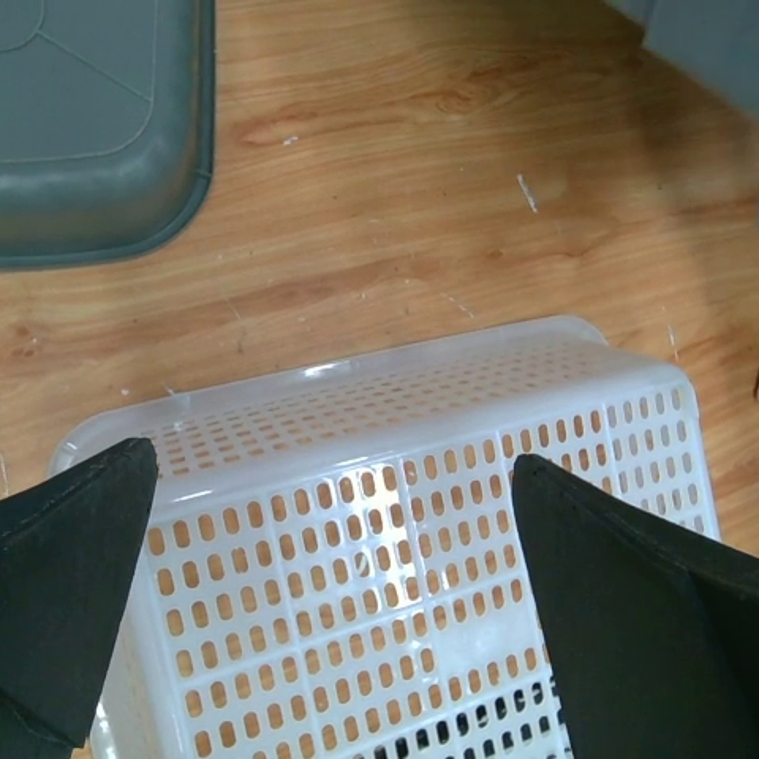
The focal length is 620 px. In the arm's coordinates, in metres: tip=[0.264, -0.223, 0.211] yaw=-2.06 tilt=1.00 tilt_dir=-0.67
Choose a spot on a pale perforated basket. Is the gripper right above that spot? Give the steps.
Pale perforated basket: at (332, 604)
Spot straight below the gripper: (264, 455)
Offset right in the picture ≈ 0.030 m
Offset up in the picture ≈ -0.058 m
Picture right, in the arm's axes = (cos(yaw), sin(yaw)) = (cos(-2.06), sin(-2.06)) = (-0.470, -0.883)
Picture up, in the arm's axes = (-sin(yaw), cos(yaw)) = (0.883, -0.470)
Move = offset right × picture right + offset up × picture up = 0.030 × (-0.470, -0.883) + (-0.058) × (0.883, -0.470) = (-0.065, 0.001) m
Target = tip + move = (0.264, -0.223) + (-0.065, 0.001) = (0.199, -0.222) m
Length of the move = √((-0.065)² + 0.001²) = 0.065 m
Lined up (within 0.02 m)? 0.065 ≥ 0.02, so no
